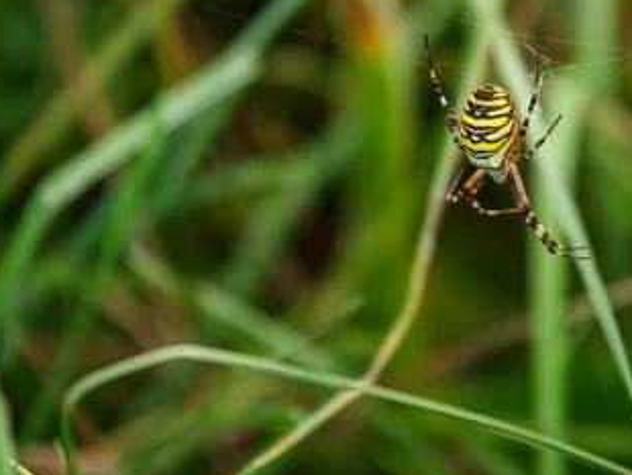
est. length of the spider at pixel <498, 149> ... 4 centimetres.
the spider at pixel <498, 149> width, estimated ... 2 centimetres.
the spider at pixel <498, 149> depth ... 26 centimetres.
